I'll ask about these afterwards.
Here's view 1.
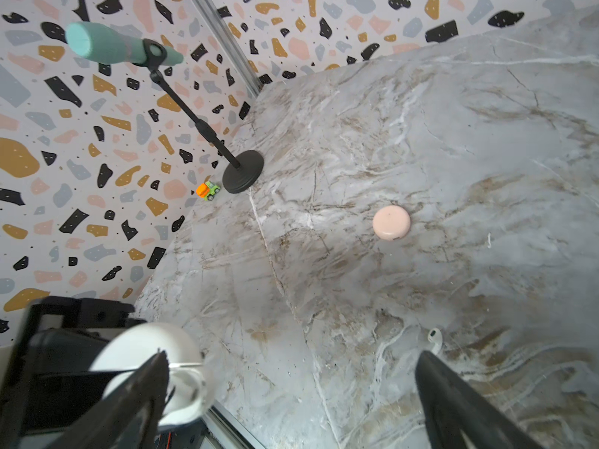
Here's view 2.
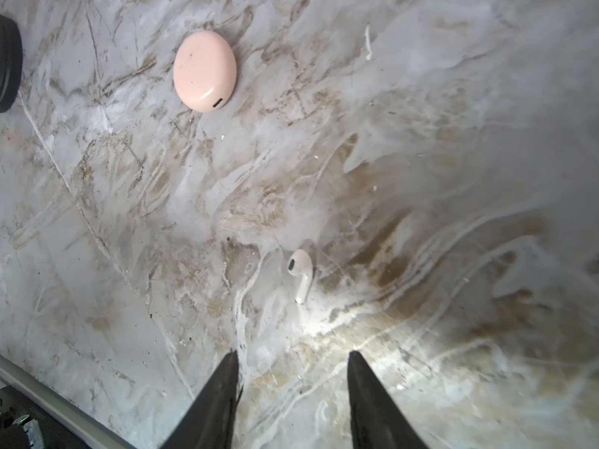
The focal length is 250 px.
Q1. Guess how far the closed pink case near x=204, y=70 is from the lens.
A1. 16.7 centimetres.

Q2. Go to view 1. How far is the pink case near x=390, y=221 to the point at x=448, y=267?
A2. 8.7 centimetres.

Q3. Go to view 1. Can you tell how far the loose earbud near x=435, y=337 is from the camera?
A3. 27.6 centimetres.

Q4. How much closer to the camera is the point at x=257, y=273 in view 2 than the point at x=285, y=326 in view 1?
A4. 19.6 centimetres.

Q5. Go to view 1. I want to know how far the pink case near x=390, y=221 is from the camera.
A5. 35.2 centimetres.

